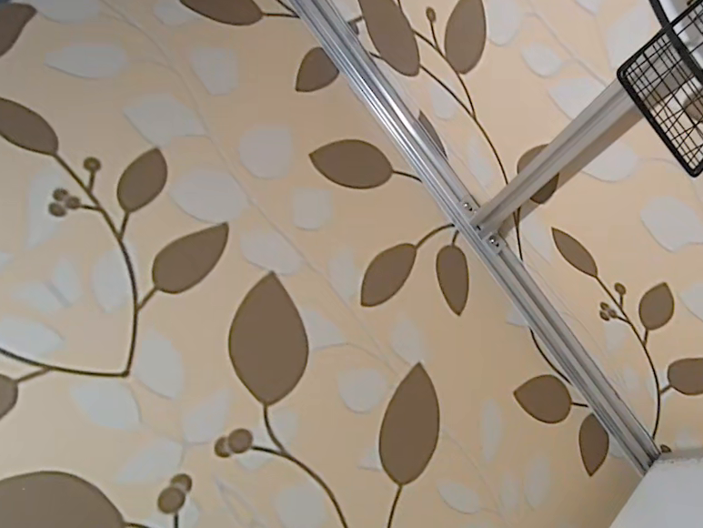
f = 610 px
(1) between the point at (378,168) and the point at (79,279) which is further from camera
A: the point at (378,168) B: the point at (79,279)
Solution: A: the point at (378,168)
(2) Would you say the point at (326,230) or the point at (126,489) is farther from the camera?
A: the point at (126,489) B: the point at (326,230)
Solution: B: the point at (326,230)
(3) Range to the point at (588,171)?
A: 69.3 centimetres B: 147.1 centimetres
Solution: A: 69.3 centimetres
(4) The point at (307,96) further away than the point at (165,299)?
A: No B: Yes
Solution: B: Yes
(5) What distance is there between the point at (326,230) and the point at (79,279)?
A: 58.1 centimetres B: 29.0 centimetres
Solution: B: 29.0 centimetres
